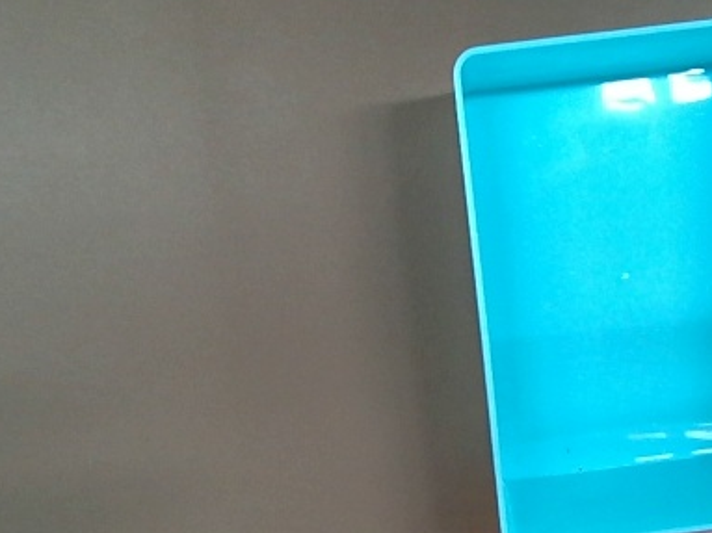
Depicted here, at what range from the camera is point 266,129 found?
535 millimetres

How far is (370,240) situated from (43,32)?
0.272 metres

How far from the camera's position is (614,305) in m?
0.532

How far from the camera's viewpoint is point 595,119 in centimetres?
52.2

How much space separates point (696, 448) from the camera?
1.760ft

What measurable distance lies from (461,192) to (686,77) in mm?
183

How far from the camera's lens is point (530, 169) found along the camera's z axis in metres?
0.527

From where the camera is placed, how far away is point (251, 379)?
1.808 feet

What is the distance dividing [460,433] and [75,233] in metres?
0.324

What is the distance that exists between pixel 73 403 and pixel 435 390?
10.93 inches

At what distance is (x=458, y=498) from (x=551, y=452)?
82 millimetres

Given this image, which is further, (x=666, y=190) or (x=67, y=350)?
(x=67, y=350)

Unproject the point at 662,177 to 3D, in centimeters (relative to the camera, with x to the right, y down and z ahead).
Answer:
(22.7, -6.6, 52.3)

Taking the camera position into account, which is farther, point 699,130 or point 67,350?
point 67,350

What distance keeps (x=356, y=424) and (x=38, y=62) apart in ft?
1.140

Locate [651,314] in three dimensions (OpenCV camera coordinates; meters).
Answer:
(0.225, 0.036, 0.531)

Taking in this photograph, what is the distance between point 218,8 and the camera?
0.529 metres

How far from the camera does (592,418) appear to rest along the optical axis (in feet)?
1.768

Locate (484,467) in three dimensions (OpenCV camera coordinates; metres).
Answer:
(0.100, 0.157, 0.547)

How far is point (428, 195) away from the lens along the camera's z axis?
20.96 inches
